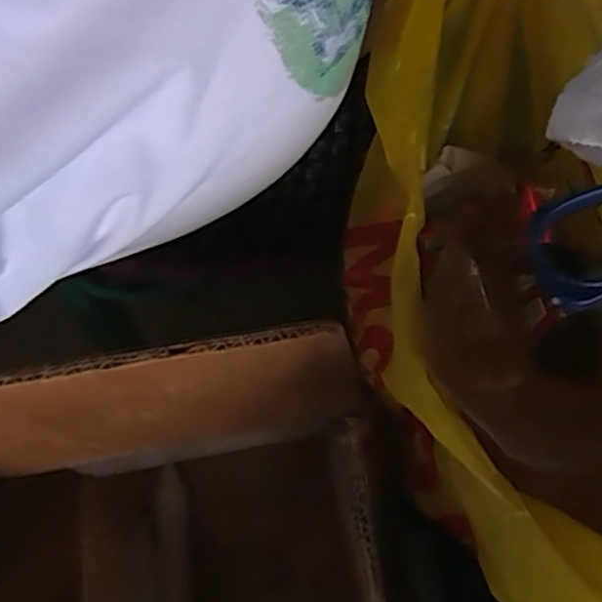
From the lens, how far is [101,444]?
390 mm

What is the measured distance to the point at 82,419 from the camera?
35.4 centimetres

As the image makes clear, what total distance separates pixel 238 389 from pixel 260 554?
314 millimetres

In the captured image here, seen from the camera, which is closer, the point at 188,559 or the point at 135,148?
the point at 135,148

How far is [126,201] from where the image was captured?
222mm

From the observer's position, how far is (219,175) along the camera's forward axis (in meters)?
0.238

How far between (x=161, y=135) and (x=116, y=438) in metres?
0.217

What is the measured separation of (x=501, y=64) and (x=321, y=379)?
19.1 centimetres

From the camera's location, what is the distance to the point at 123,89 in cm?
19.0

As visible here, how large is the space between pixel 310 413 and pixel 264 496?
25.4 centimetres

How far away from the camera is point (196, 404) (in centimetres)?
34.7

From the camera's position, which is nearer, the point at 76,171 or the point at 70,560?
the point at 76,171

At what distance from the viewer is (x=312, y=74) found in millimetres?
236

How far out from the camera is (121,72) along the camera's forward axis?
0.188 m

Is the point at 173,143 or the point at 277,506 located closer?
the point at 173,143

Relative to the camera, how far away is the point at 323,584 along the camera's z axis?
0.595 metres

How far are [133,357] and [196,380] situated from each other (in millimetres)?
36

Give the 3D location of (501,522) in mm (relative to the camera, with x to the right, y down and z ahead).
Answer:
(74, 79, 251)

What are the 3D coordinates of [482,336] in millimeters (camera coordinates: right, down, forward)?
(89, 17, 324)

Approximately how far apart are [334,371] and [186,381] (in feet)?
0.213

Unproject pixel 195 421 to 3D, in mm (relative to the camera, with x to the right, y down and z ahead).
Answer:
(-51, 58, 373)
